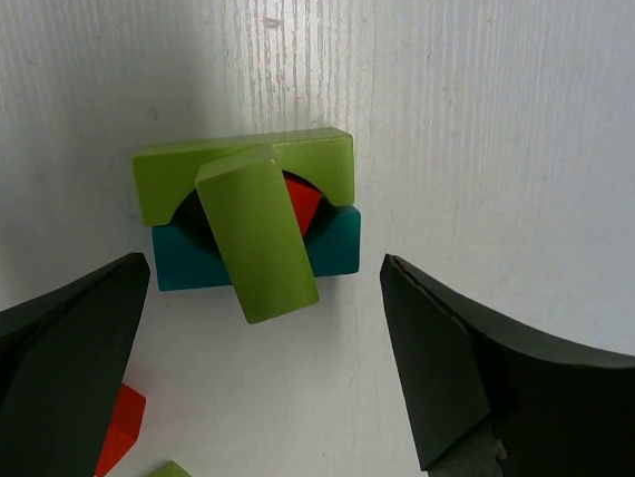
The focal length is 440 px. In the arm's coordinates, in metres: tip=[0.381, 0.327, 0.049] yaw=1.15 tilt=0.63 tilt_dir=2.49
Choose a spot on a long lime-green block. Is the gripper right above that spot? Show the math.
Long lime-green block: pixel (241, 187)
Going straight down, the gripper lands at: (263, 264)
Error right in the image ~ -0.008 m
Error up in the image ~ 0.030 m
Image right, in the arm's axes = (cos(yaw), sin(yaw)) = (cos(1.15), sin(1.15)) = (0.408, 0.913)
Image up, in the arm's axes = (-sin(yaw), cos(yaw)) = (-0.913, 0.408)
Move = error right * image right + error up * image up = -0.008 * (0.408, 0.913) + 0.030 * (-0.913, 0.408) = (-0.031, 0.005) m
New position = tip + move = (0.381, 0.327) + (-0.031, 0.005) = (0.350, 0.332) m
Length of the move = sqrt((-0.031)**2 + 0.005**2) = 0.031 m
Lined up (within 0.02 m)? 0.031 >= 0.02, so no
